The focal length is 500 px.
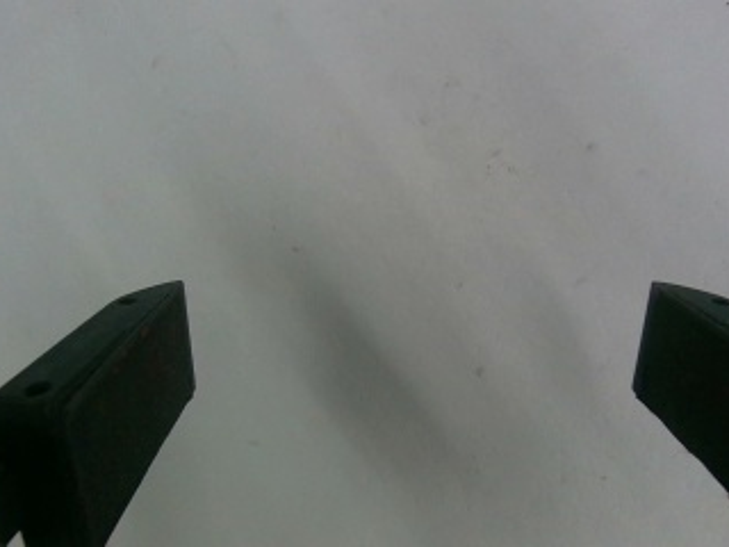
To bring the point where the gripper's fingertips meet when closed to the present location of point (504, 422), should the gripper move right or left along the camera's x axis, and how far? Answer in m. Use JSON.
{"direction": "right", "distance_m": 0.028}

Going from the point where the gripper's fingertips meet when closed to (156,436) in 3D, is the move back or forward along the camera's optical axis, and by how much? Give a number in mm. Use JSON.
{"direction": "back", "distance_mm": 33}

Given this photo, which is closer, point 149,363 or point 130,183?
point 149,363

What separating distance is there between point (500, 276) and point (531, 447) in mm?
47

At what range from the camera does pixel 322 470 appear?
0.453ft

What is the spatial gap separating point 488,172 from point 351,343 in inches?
2.34

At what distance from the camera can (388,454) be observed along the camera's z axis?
13.6cm

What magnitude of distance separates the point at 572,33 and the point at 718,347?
0.307ft

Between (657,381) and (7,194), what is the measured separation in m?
0.172

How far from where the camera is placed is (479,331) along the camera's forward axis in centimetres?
13.3

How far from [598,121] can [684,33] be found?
0.031m

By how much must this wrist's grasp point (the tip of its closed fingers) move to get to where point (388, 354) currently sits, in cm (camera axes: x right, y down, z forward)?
(-0.3, 1.6, 2.4)

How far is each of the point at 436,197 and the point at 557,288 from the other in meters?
0.040

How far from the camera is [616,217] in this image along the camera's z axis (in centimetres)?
12.9

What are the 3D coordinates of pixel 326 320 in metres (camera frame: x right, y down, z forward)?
(-0.010, 0.013, 0.137)

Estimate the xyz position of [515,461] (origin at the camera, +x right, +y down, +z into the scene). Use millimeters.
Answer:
(41, 51, 133)

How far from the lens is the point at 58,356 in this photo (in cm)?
6.5

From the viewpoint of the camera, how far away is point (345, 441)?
0.450 feet

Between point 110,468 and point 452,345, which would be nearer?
point 110,468

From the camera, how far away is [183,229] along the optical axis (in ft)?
0.459

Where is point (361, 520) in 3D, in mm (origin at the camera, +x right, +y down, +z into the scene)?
(-1, 69, 137)

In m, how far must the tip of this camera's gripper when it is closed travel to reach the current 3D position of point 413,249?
0.026

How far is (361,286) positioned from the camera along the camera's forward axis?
0.136m

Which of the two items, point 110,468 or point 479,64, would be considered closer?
point 110,468

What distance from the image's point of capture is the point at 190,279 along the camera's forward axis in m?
0.140
